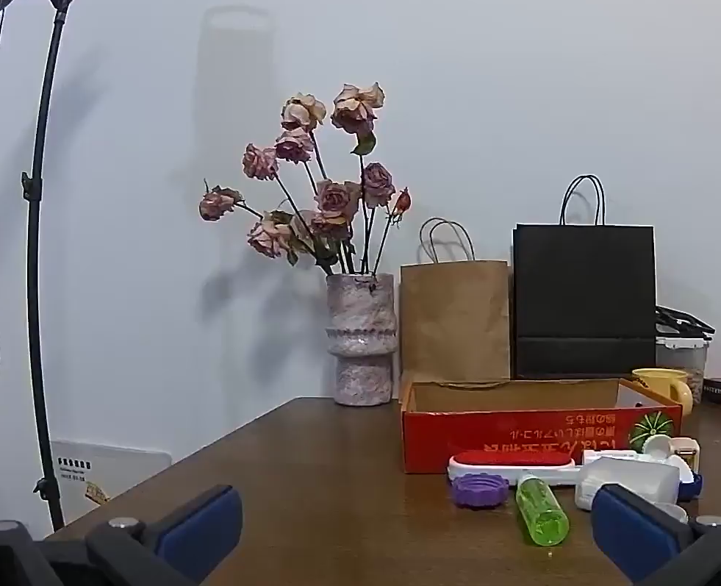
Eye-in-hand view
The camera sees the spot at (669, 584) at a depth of 6.3 centimetres.
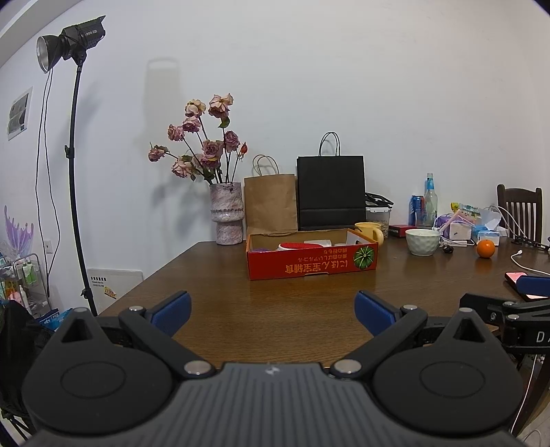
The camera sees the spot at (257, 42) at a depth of 93.5 centimetres.
